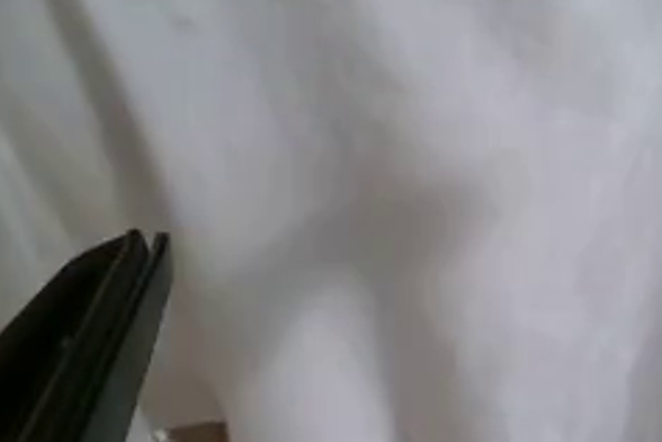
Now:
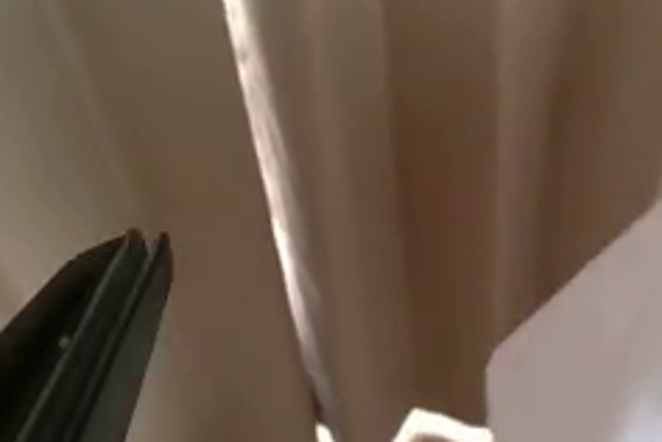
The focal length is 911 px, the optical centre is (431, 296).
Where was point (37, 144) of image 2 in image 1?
out of view
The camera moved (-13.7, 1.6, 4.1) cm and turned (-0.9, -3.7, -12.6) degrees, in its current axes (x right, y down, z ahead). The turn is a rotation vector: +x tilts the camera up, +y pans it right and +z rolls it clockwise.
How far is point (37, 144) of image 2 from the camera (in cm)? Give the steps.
Same point in image 1: out of view, so can't triangulate
Depth ≈ 78.5 cm
